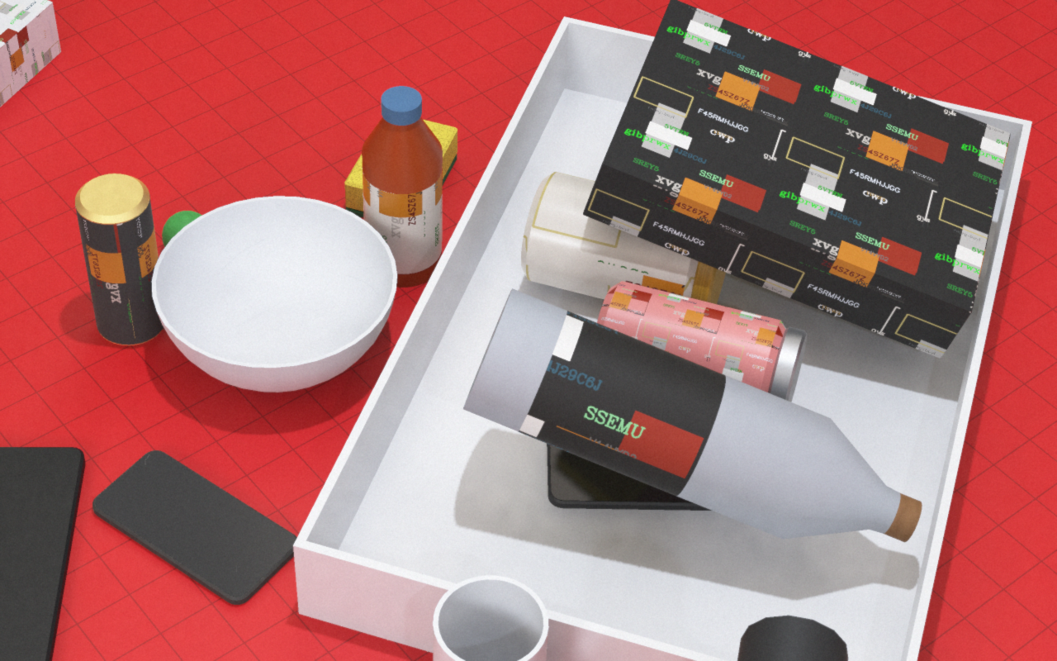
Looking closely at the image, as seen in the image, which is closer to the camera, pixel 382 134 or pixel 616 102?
pixel 382 134

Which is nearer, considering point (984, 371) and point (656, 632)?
point (656, 632)

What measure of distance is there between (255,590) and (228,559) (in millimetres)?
31

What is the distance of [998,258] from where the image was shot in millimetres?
1460

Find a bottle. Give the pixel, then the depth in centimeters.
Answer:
[679, 426], 125.8 centimeters

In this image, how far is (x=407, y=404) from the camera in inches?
56.09

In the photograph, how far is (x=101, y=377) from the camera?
144.3 centimetres

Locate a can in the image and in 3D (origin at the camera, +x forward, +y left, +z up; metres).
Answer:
(120, 257), at (1.394, 0.295, 0.053)

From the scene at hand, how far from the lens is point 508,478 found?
1.39 meters

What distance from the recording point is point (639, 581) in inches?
52.24

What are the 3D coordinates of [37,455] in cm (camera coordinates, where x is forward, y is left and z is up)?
(137.2, 34.9, -8.9)

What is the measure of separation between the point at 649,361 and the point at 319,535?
0.25 metres

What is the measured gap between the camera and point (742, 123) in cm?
144.2

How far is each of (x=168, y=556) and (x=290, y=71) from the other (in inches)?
21.32

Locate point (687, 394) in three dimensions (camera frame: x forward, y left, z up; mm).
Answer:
(1264, -104, -42)

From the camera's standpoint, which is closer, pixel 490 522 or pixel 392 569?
pixel 392 569

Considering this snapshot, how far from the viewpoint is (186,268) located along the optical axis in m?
1.46

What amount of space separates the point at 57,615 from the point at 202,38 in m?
0.64

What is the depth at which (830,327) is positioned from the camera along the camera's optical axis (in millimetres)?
1503
